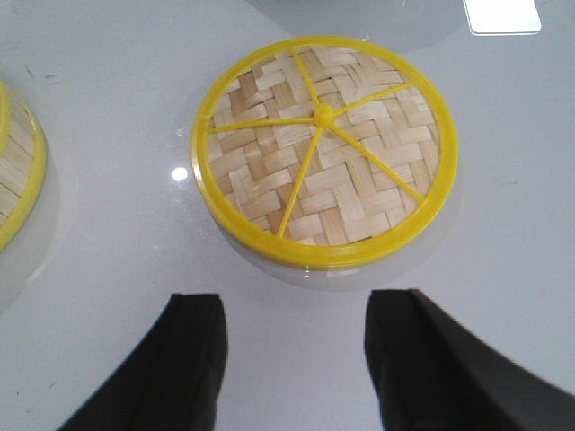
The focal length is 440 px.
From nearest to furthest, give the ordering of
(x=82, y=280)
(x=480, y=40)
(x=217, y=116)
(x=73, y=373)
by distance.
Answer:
(x=73, y=373) → (x=82, y=280) → (x=217, y=116) → (x=480, y=40)

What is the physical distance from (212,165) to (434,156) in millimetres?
178

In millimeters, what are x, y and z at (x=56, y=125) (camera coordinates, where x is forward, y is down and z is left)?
(403, -72, 206)

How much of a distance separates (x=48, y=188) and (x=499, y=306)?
1.211ft

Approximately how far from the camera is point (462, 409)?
78mm

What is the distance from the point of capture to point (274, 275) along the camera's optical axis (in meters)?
0.339

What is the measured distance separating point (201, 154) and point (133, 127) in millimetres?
82

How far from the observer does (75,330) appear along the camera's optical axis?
0.324 meters

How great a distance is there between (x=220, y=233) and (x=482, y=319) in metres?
0.206

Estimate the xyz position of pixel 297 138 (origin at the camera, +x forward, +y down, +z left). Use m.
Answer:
(0.348, -0.052, -0.010)

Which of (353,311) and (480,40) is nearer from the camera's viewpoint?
(353,311)

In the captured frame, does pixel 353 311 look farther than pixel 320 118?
No

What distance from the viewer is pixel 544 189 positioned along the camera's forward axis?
36.4cm

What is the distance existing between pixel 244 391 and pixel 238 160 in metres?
0.171

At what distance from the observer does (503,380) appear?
7.6cm

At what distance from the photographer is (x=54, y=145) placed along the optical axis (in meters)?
0.394

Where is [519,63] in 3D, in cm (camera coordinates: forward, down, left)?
(42.2, -13.4, -22.2)

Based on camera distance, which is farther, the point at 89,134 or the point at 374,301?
the point at 89,134

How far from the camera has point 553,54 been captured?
0.425 metres

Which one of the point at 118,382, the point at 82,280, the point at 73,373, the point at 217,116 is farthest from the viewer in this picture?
the point at 217,116

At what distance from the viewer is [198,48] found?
44.0 cm

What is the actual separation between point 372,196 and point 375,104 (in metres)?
0.082

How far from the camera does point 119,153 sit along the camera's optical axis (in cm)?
38.9
